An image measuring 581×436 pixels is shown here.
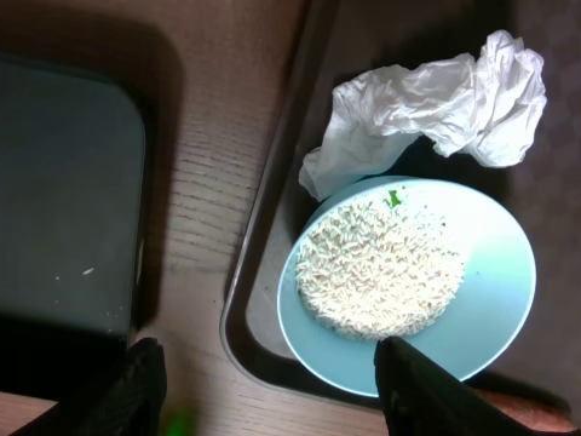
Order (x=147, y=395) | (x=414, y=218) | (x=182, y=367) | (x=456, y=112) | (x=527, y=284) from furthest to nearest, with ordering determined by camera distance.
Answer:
1. (x=182, y=367)
2. (x=414, y=218)
3. (x=527, y=284)
4. (x=456, y=112)
5. (x=147, y=395)

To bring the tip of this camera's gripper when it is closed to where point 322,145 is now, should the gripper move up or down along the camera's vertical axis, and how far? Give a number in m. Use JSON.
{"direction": "up", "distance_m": 0.070}

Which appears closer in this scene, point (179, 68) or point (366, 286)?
point (179, 68)

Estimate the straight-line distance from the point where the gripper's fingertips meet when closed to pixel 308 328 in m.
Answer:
0.124

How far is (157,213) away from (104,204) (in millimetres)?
30

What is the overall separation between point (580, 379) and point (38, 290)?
14.04 inches

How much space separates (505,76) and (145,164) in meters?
0.171

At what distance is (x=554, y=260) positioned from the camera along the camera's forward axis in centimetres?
23.6

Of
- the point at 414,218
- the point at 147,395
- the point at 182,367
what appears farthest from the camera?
the point at 182,367

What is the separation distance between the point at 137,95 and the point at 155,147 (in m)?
0.028

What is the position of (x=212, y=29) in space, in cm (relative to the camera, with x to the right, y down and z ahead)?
(-3.8, -9.0, 18.6)

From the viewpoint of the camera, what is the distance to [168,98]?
0.198 m

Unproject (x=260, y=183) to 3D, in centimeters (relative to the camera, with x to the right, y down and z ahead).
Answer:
(-1.6, -1.9, 21.2)

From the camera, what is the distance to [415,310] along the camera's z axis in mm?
229

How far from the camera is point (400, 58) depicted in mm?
192

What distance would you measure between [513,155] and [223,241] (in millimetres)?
152

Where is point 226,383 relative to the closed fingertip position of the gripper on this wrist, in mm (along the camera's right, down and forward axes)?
(-38, 81, 175)

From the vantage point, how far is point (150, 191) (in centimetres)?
21.6

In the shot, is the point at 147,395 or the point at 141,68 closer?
the point at 147,395

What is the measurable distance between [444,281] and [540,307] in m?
0.071

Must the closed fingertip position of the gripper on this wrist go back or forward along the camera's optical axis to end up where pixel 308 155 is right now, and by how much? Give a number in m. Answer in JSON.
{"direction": "forward", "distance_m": 0.108}

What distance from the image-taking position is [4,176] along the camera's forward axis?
208 millimetres

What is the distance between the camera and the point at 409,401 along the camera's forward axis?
75 millimetres

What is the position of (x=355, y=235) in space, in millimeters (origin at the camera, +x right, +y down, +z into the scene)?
(34, 9, 213)

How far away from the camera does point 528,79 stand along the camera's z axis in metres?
0.159

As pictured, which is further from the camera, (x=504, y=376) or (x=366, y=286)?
(x=504, y=376)

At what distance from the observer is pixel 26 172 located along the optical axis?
0.207m
